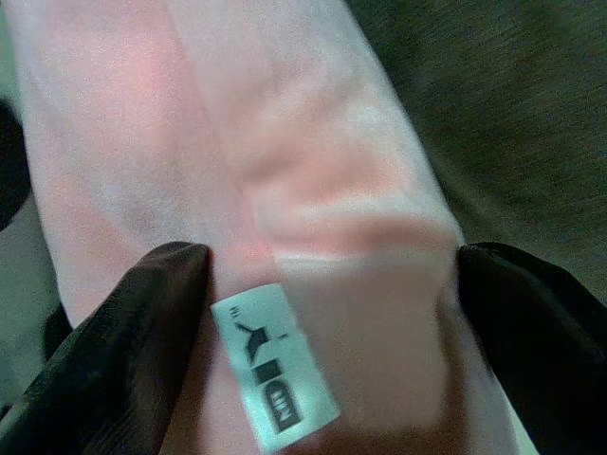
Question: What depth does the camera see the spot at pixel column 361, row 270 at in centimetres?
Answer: I'd estimate 8.6 cm.

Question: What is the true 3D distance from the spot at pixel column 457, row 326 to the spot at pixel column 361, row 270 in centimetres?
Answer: Just about 2.8 cm.

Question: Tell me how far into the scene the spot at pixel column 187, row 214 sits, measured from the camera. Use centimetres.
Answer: Its depth is about 9.7 cm.

